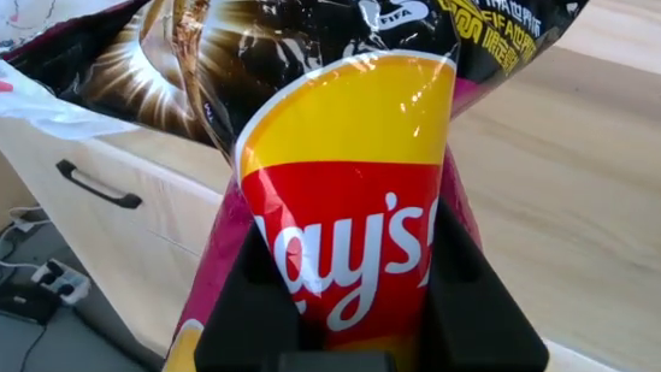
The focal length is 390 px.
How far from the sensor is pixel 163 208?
0.465 meters

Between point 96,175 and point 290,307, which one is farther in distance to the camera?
point 96,175

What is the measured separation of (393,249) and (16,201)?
1831 mm

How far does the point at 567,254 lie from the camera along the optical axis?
1.233 feet

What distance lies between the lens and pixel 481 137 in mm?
479

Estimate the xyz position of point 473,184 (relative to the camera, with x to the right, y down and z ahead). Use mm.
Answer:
(153, -1, 425)

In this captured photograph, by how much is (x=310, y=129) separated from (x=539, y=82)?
61.7 cm

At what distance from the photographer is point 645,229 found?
0.405 metres

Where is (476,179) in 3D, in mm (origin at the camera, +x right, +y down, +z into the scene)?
(157, -6, 429)

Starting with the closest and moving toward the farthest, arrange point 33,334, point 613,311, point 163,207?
point 613,311 → point 163,207 → point 33,334

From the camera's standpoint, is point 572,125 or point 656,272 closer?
point 656,272

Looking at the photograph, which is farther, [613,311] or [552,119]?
[552,119]

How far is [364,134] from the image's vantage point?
0.230 feet

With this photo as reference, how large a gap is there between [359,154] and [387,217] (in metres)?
0.013

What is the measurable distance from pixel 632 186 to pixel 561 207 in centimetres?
10.4

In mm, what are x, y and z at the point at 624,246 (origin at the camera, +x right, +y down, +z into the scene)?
(285, 58, 389)

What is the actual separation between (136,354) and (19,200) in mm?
797

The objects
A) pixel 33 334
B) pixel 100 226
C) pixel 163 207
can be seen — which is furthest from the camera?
pixel 33 334

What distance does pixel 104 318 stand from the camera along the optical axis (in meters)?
1.257

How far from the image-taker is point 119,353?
3.921 feet

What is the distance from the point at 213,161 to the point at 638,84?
63.2cm

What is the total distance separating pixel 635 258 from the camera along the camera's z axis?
0.380 meters

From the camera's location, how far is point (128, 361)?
1.182 m
